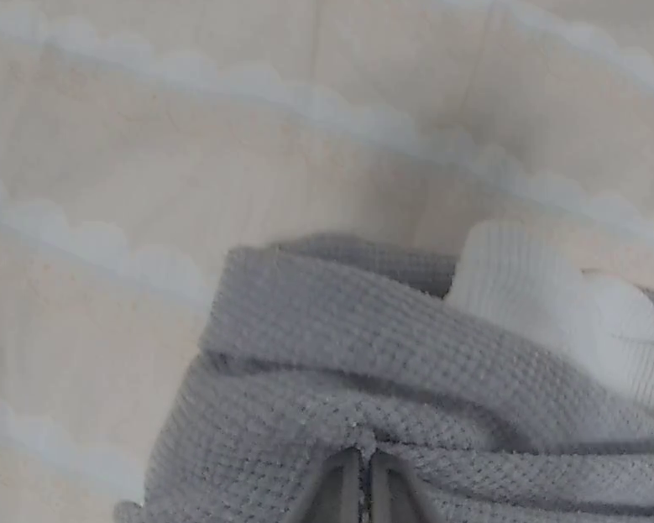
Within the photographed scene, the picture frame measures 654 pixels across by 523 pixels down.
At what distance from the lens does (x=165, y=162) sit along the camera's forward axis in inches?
6.25

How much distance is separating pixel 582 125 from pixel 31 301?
0.239m

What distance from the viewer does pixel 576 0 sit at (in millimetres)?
171

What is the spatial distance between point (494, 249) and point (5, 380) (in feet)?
0.612

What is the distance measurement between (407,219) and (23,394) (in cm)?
16.5

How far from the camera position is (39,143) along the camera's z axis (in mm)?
158

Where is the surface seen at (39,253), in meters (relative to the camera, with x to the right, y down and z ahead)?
(-0.113, -0.002, 0.154)

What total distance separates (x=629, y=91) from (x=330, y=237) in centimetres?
15.8

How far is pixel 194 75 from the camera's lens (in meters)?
0.162

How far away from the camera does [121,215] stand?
0.157m

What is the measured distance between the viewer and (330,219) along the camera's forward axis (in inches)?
6.26

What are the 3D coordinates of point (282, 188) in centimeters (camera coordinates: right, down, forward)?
(-1.7, -2.7, 15.9)

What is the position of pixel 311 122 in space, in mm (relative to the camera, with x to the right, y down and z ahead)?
(-6, -53, 162)

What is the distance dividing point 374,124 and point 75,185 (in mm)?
120

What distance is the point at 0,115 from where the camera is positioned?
0.158m

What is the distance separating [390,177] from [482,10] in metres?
0.092

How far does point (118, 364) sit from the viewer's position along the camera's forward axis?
0.497ft

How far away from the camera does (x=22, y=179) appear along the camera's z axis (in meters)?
0.157
